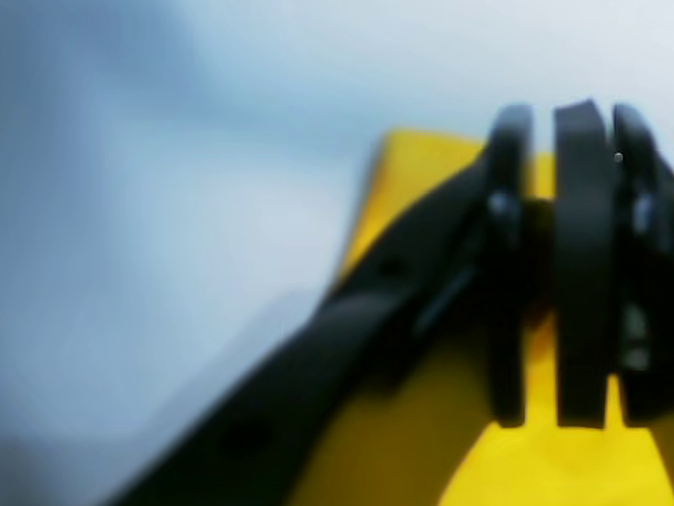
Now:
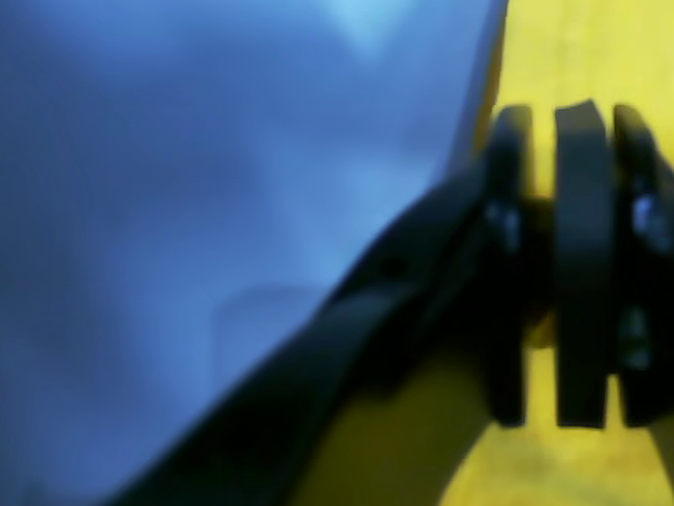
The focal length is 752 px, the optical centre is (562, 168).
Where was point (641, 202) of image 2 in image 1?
on the gripper
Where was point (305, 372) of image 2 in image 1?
on the gripper
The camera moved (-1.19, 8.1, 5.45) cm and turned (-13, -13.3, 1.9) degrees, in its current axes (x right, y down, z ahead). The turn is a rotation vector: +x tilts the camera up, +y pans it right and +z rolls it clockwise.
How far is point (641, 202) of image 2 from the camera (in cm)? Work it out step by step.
In image 1: it moves with the camera, so can't triangulate
Depth by eye ≈ 9.5 cm
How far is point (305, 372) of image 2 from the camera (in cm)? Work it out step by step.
In image 1: it moves with the camera, so can't triangulate
Depth by eye ≈ 6.9 cm
